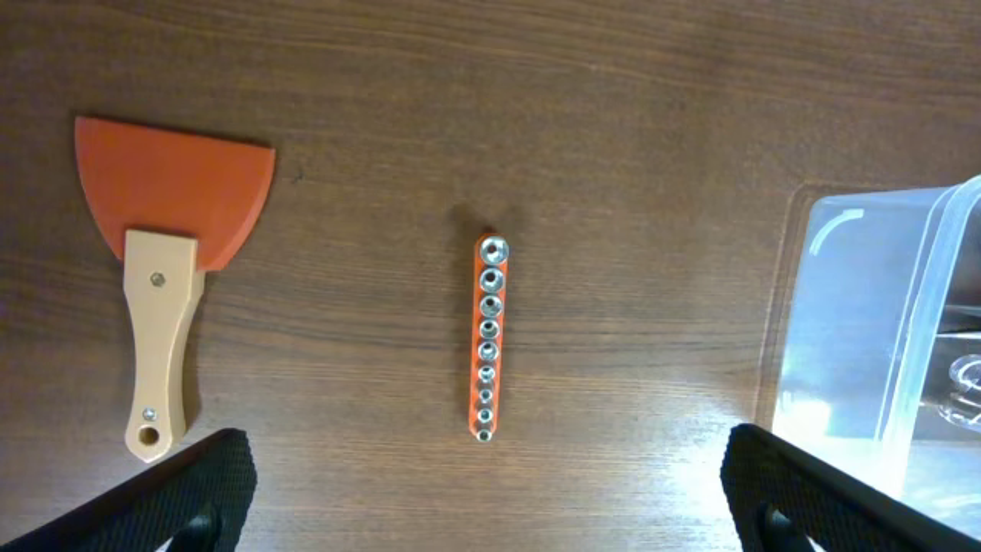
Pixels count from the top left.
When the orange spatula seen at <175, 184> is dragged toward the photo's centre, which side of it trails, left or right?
left

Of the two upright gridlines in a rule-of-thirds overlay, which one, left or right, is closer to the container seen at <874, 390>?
right

